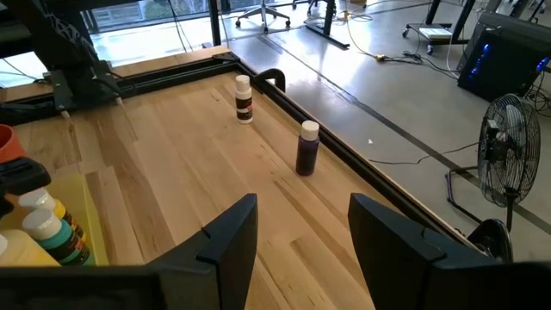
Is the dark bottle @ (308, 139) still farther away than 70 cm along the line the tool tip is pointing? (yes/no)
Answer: No
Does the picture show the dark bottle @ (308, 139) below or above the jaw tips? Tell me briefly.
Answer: In the picture, the dark bottle @ (308, 139) is above the jaw tips.
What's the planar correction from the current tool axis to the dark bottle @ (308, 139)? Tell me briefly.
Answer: The gripper should go 3.2 cm right and 7.6 cm down.
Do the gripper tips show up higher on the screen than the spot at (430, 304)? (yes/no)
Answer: Yes.
